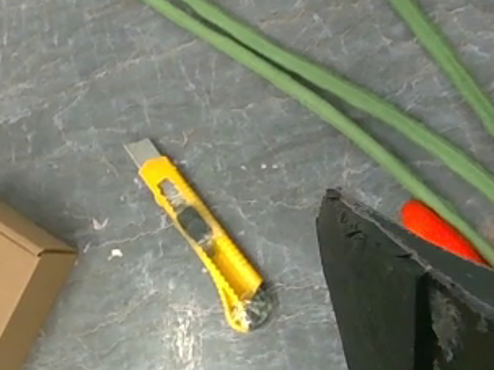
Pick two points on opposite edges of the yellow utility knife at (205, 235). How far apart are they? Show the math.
Actual size: about 14.1 cm
Edge pixels: (149, 141), (260, 325)
Apparent size = sqrt((260 - 149)^2 + (325 - 141)^2) = 215 px
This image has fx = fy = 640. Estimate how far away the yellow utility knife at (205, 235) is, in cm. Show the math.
Distance = focal length * actual size / apparent size = 640 * 14.1 / 215 = 42.0 cm
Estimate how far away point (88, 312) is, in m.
0.437
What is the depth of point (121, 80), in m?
0.464
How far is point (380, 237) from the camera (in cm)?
11.4
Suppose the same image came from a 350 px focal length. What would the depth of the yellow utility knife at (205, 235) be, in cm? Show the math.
Distance = focal length * actual size / apparent size = 350 * 14.1 / 215 = 23.0 cm
